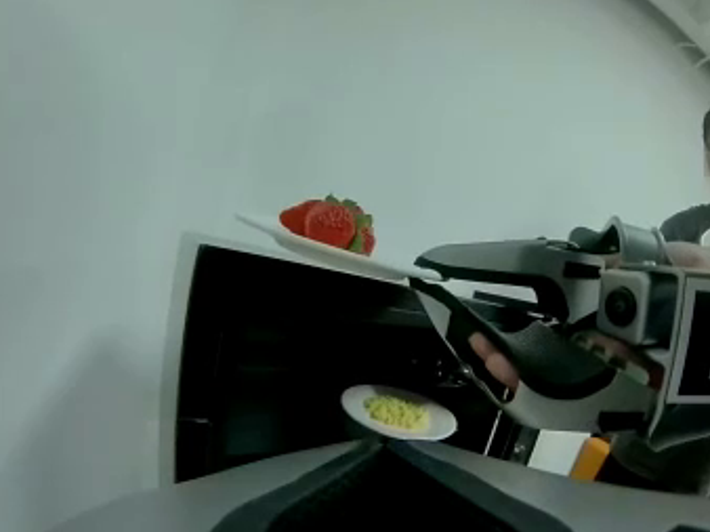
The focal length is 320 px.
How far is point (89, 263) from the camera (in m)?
0.55
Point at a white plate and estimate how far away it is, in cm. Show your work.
Position in the image: (442, 419)
Endpoints: (341, 399), (455, 428)
Apparent size = √((455 - 341)² + (428 - 399)²) = 118 px
True size ≈ 15.1 cm
Depth = focal length · true size / apparent size = 320 · 15.1 / 118 = 40.9 cm
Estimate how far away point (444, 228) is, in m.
1.01
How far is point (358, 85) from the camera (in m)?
0.90
